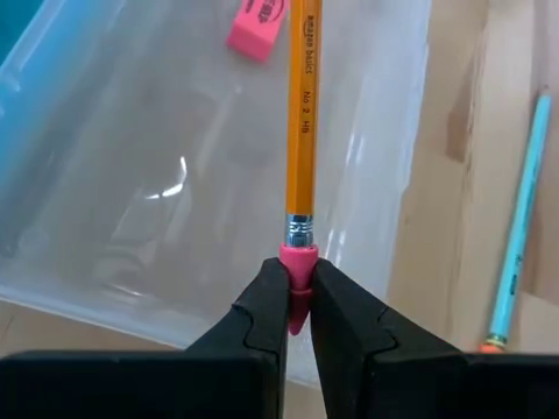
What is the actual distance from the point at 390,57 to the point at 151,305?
184 mm

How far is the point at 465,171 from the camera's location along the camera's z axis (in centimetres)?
21.3

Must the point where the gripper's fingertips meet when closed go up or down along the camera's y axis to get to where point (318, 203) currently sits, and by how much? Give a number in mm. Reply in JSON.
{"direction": "up", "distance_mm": 23}

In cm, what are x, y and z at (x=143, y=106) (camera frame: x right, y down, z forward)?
(-5.8, -4.4, 16.0)

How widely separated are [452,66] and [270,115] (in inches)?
5.26

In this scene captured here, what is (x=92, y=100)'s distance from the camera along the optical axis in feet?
0.501

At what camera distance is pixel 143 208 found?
0.146 m

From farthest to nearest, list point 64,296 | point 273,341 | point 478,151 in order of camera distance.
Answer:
point 478,151 → point 64,296 → point 273,341

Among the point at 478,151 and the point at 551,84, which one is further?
the point at 551,84

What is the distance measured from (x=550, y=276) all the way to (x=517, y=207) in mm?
42

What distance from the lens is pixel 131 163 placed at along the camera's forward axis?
0.493 feet

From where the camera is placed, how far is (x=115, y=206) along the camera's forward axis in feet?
0.470

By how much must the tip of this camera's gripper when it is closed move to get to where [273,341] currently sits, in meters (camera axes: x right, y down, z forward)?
(-0.009, 0.001, -0.048)

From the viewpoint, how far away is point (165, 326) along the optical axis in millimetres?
135

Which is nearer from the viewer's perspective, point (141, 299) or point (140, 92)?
point (141, 299)

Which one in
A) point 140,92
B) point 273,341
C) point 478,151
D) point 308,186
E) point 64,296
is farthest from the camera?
point 478,151

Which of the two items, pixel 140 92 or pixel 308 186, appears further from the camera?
pixel 140 92

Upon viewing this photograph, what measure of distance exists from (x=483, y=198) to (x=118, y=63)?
19.9cm

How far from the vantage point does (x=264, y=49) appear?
177mm

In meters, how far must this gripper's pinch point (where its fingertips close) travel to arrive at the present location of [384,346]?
0.050

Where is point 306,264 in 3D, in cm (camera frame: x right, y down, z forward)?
(0.7, 1.4, 9.4)

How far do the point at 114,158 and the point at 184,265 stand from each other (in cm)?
5.1

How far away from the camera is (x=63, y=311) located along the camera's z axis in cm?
12.7

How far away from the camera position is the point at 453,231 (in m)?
0.197

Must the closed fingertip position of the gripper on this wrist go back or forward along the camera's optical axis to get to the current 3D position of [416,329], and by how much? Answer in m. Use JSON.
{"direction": "back", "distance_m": 0.042}

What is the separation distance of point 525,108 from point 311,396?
227 mm

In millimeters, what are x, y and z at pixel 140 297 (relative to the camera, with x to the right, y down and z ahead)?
(-51, 32, 136)
